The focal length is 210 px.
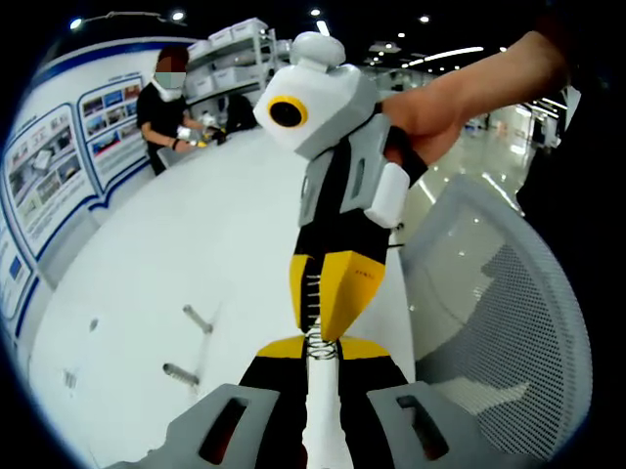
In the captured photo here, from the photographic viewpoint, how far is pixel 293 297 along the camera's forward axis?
12.2cm

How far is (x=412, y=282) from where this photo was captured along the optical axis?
0.920 ft

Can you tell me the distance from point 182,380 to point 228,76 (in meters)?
2.59

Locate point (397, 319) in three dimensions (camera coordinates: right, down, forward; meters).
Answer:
(0.100, 0.100, 0.231)

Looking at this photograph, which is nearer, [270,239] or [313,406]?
[313,406]

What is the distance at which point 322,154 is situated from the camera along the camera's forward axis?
15.0 cm

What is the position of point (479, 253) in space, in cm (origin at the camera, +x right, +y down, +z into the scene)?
(19.0, 1.7, 18.7)

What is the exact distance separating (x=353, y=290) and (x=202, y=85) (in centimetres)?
272.8

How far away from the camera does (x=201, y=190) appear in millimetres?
601

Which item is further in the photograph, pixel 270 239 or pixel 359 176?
pixel 270 239

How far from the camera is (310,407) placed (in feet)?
0.53

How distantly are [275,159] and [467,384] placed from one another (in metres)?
0.81

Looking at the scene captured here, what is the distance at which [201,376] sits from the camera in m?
0.18

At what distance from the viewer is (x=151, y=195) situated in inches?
26.73

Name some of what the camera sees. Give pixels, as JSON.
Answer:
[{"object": "mesh chair", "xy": [509, 323]}]

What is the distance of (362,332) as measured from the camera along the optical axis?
0.22 metres

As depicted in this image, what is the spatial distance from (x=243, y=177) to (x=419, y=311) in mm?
616
